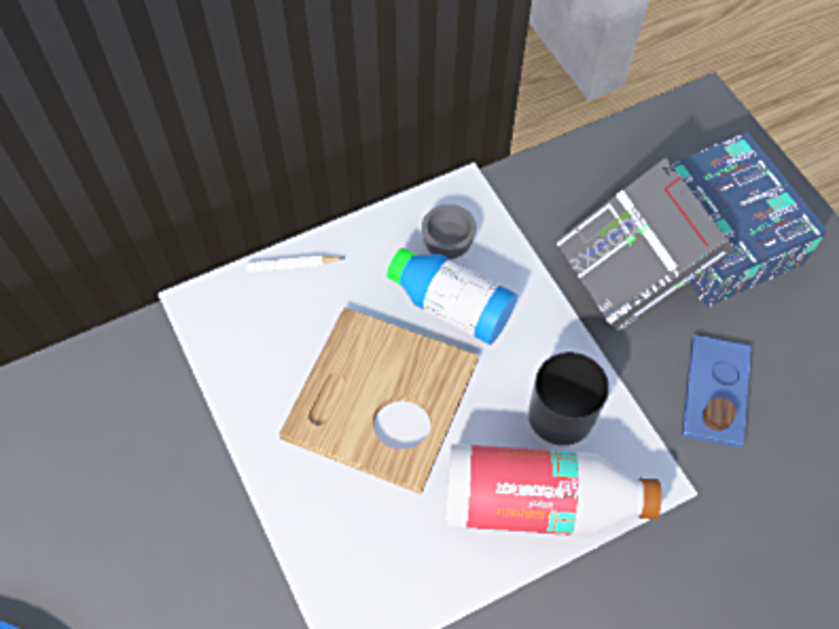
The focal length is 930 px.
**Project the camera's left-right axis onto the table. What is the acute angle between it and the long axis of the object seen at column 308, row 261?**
6°

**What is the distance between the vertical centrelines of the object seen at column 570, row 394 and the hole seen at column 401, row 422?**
0.13 m

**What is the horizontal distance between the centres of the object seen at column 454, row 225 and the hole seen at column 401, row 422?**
0.19 m

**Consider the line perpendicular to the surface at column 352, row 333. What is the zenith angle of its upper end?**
0°

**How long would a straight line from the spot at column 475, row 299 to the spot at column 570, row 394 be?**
0.11 m

